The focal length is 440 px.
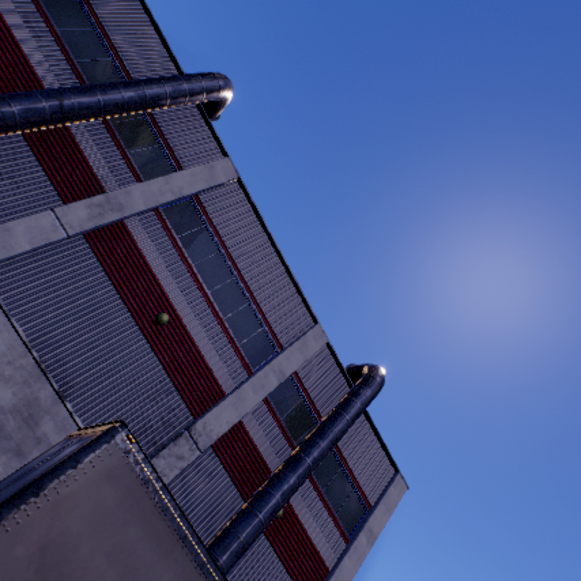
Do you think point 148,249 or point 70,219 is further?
point 148,249

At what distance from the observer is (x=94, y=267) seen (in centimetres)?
1381

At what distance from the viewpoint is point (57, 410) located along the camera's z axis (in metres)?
12.1

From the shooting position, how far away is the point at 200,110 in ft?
59.5

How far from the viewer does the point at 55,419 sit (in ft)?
39.4

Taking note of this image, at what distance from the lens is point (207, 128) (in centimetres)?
1827

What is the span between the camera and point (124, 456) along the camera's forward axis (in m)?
5.93

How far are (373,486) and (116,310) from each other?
13202 millimetres

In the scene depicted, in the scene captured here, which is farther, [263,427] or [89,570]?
[263,427]

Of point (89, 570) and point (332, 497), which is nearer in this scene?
point (89, 570)

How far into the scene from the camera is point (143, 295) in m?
14.6

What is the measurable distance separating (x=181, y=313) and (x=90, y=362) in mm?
3423

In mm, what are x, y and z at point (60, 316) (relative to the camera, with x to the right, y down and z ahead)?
(-6759, 779, 12803)

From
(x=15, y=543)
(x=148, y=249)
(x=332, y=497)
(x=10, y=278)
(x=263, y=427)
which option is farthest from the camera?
(x=332, y=497)

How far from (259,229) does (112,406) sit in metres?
9.17

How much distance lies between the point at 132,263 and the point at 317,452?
9075mm

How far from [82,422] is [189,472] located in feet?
12.4

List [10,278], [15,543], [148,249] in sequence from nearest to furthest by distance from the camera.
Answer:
[15,543] → [10,278] → [148,249]

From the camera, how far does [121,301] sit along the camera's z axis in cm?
1407

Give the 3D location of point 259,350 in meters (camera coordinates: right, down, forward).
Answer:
(-1.26, 2.39, 17.13)

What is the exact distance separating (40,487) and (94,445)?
748mm

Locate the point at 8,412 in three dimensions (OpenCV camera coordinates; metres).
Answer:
(-7.40, 3.23, 11.39)

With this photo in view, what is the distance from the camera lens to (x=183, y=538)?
6.06m
